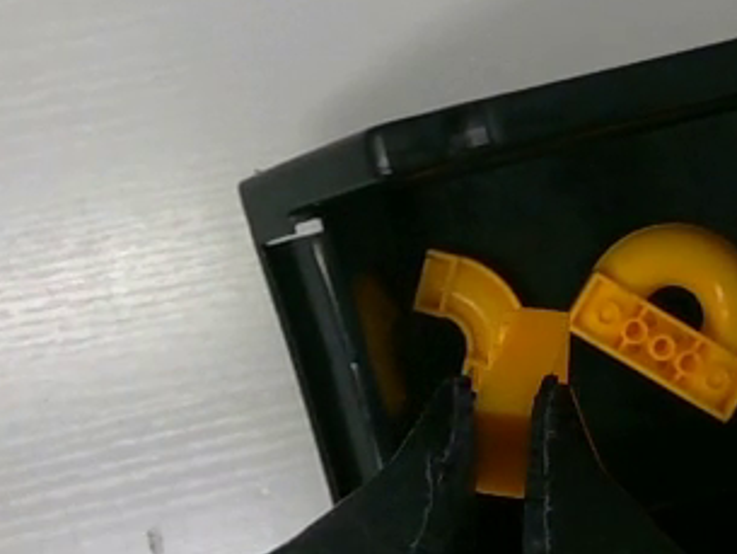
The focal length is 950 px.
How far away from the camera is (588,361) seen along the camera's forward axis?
24.1 cm

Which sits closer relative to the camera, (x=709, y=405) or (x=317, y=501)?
(x=709, y=405)

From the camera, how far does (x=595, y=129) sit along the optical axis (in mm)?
162

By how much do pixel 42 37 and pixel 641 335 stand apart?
0.168 meters

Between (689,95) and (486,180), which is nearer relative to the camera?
(689,95)

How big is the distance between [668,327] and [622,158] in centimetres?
4.5

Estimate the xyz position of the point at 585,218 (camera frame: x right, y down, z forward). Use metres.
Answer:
(0.055, -0.015, 0.238)

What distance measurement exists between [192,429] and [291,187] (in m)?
0.090

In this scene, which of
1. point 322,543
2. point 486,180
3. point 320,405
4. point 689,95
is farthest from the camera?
point 486,180

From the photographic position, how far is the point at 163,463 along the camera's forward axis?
0.264 m

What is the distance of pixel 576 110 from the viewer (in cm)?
16.1

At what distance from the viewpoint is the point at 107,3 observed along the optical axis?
253mm

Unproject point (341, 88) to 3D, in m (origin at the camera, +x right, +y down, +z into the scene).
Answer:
(-0.006, -0.048, 0.246)

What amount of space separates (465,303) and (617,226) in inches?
1.74

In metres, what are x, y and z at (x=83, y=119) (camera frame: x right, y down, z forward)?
(-0.071, -0.040, 0.257)

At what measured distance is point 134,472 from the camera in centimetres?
26.5

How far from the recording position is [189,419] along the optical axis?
261mm

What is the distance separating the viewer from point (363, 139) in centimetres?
17.1

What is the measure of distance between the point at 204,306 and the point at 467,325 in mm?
71

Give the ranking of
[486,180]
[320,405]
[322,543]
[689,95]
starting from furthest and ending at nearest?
1. [486,180]
2. [320,405]
3. [689,95]
4. [322,543]

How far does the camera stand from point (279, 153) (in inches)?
9.85

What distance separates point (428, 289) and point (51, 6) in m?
0.118

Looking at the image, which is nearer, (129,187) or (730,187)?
(730,187)
